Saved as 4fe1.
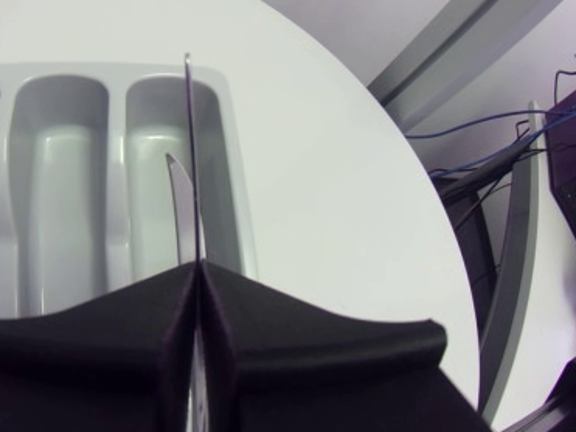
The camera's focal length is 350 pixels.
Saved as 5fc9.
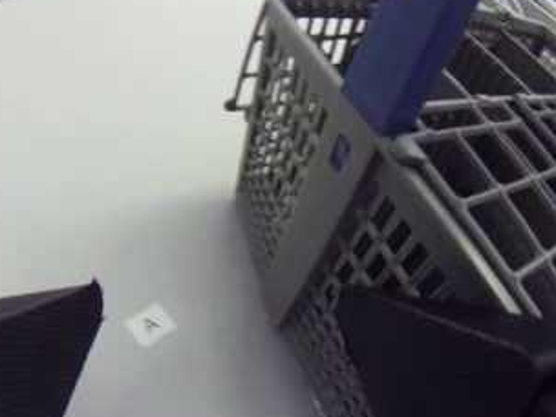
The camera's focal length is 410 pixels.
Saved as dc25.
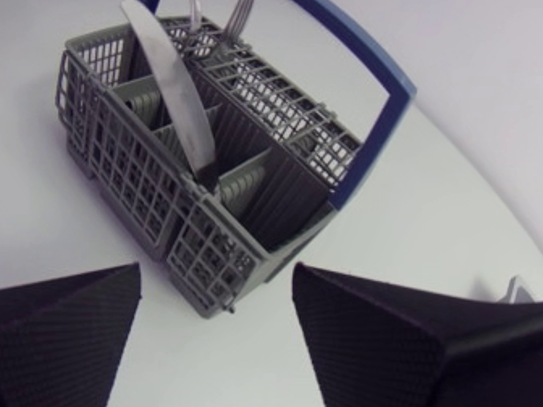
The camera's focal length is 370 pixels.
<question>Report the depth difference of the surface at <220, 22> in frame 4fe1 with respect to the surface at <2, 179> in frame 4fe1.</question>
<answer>16.5 centimetres</answer>
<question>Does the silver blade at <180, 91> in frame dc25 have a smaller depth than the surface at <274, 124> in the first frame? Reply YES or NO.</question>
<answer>YES</answer>
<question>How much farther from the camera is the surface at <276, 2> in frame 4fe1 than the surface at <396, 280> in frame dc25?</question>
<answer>8.4 centimetres</answer>
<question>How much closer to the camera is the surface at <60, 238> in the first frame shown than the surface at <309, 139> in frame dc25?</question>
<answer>8.6 centimetres</answer>
